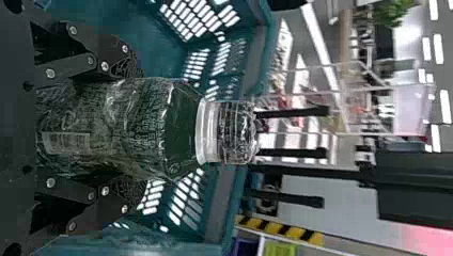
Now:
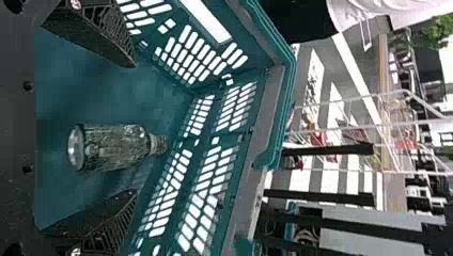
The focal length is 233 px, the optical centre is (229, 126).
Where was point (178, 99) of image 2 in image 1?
[178, 51]
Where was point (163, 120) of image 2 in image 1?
[166, 67]
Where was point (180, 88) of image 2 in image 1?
[177, 41]
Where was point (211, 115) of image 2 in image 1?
[207, 64]
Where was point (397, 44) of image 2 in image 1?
[360, 20]
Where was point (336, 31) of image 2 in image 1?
[304, 1]
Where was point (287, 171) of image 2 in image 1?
[257, 134]
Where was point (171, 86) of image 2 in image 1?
[172, 40]
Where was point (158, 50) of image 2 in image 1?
[164, 7]
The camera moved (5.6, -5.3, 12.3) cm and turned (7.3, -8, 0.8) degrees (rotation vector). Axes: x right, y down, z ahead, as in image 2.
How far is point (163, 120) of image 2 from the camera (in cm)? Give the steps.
In image 1: (166, 67)
Lens distortion: small
Without the rotation = (166, 67) rotated by (-7.3, 8, -0.8) degrees = (200, 100)
Parallax in x = 200 − 163 = 37 px
Pixels from centre = 200 − 229 = -29 px
Depth = (focal length × move right − pixels from centre × move ahead) / parallax = (233 × 5.6 − (-29) × 12.3) / 37 = (1304.8 − (-356.7)) / 37 = 1661.5 / 37 = 44.9 cm
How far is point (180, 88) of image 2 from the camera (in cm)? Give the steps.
In image 1: (177, 41)
Lens distortion: small
Without the rotation = (177, 41) rotated by (-7.3, 8, -0.8) degrees = (211, 75)
Parallax in x = 211 − 180 = 31 px
Pixels from centre = 211 − 229 = -18 px
Depth = (focal length × move right − pixels from centre × move ahead) / parallax = (233 × 5.6 − (-18) × 12.3) / 31 = (1304.8 − (-221.4)) / 31 = 1526.2 / 31 = 49.2 cm
